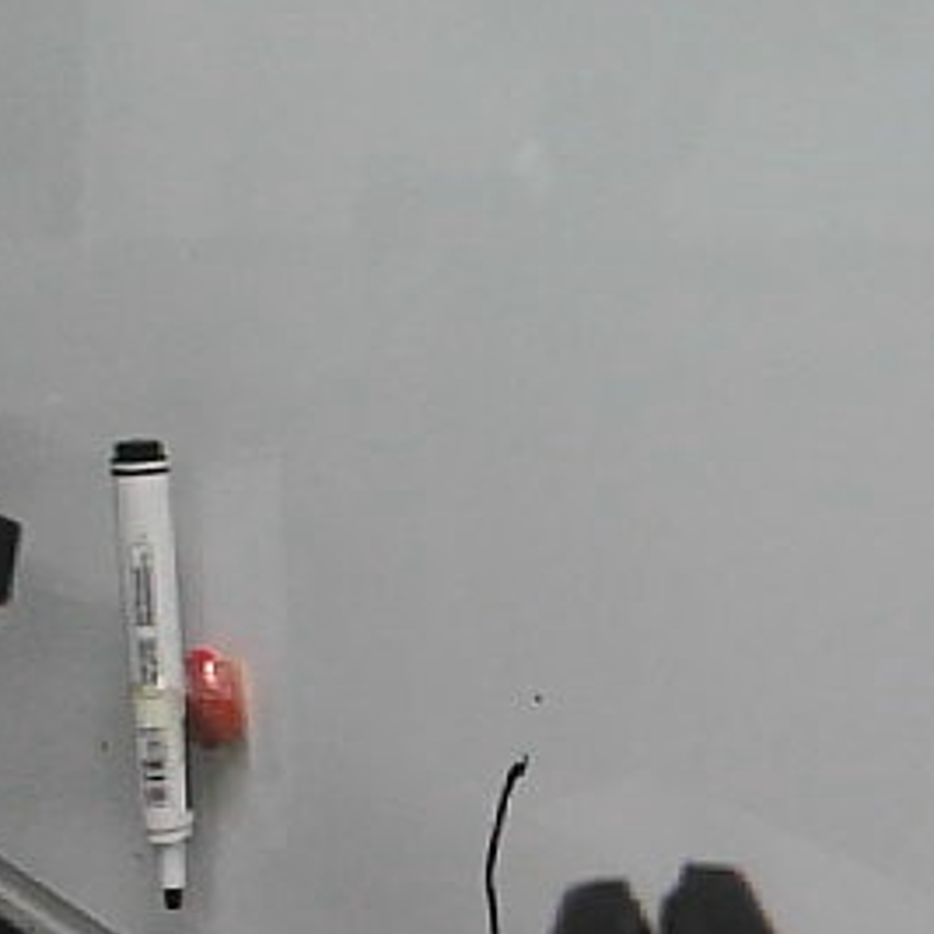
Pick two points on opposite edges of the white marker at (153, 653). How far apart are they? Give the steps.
True span ≈ 14.4 cm
Endpoints: (139, 441), (172, 909)
Apparent span = √((172 - 139)² + (909 - 441)²) = 469 px
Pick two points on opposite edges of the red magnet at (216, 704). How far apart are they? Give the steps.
True span ≈ 2.7 cm
Endpoints: (216, 652), (216, 746)
Apparent span = 746 - 652 = 94 px
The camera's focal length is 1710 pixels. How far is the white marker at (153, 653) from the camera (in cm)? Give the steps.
Depth = focal length · true span / apparent span = 1710 · 14.4 / 469 = 52.5 cm
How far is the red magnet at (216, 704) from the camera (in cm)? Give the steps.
Depth = focal length · true span / apparent span = 1710 · 2.7 / 94 = 49.1 cm
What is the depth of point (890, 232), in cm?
34.5
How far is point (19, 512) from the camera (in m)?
0.552
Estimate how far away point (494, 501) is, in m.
0.424
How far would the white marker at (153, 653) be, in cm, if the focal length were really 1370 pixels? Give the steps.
Depth = focal length · true span / apparent span = 1370 · 14.4 / 469 = 42.1 cm
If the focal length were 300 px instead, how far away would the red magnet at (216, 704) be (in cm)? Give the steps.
Depth = focal length · true span / apparent span = 300 · 2.7 / 94 = 8.6 cm
